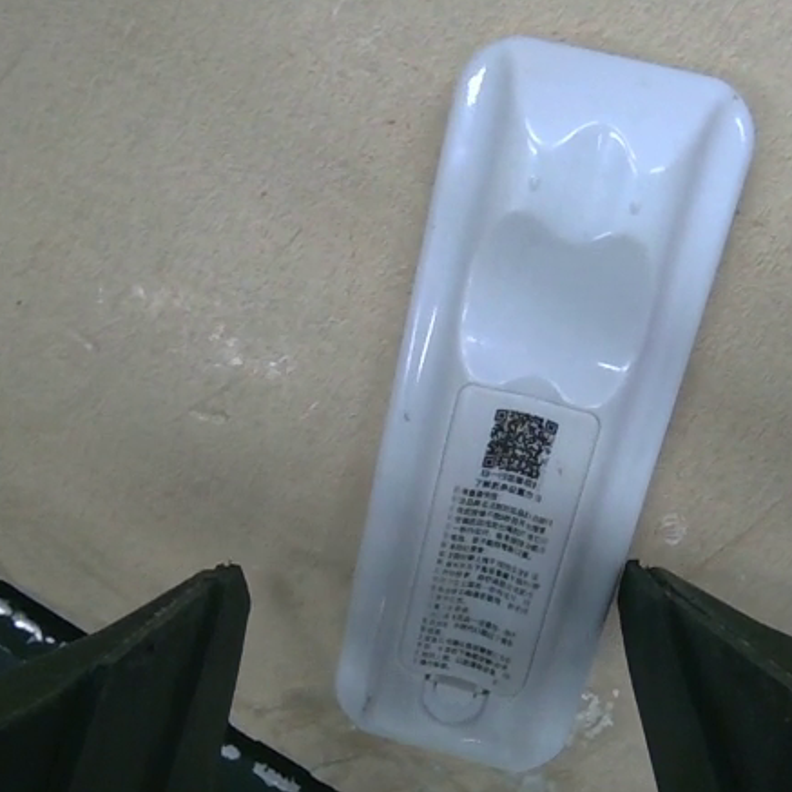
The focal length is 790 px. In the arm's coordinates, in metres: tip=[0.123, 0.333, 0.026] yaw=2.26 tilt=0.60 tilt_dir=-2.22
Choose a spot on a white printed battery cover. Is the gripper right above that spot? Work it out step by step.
White printed battery cover: at (597, 140)
Going straight down, the gripper lands at: (434, 576)
Offset right in the picture ≈ 0.027 m
Offset up in the picture ≈ 0.076 m
Picture right, in the arm's axes = (cos(yaw), sin(yaw)) = (cos(2.26), sin(2.26)) = (-0.636, 0.772)
Picture up, in the arm's axes = (-sin(yaw), cos(yaw)) = (-0.772, -0.636)
Move = offset right × picture right + offset up × picture up = 0.027 × (-0.636, 0.772) + 0.076 × (-0.772, -0.636) = (-0.076, -0.027) m
New position = tip + move = (0.123, 0.333) + (-0.076, -0.027) = (0.047, 0.306) m
Length of the move = √((-0.076)² + (-0.027)²) = 0.081 m
Lined up (within 0.02 m)? 0.081 ≥ 0.02, so no
